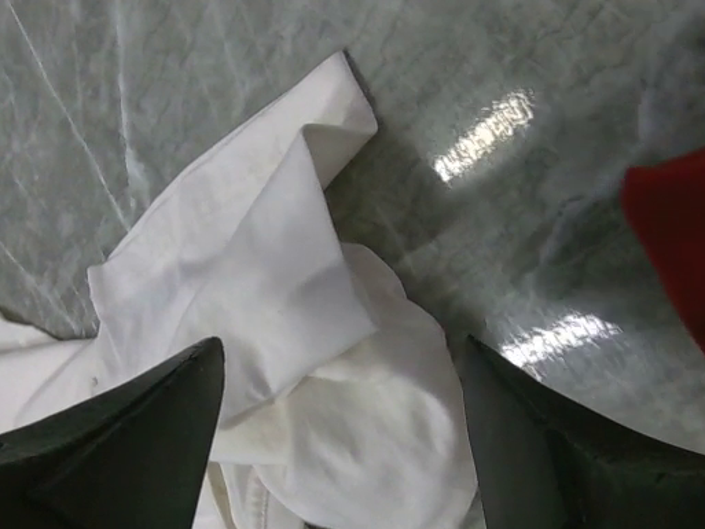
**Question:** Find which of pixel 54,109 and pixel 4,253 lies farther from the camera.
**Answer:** Pixel 4,253

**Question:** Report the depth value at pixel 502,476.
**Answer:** 4.1 in

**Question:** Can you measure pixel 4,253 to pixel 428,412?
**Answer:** 12.0 in

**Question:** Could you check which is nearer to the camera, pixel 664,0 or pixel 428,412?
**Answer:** Pixel 664,0

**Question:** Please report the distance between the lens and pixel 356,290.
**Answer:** 6.0 in

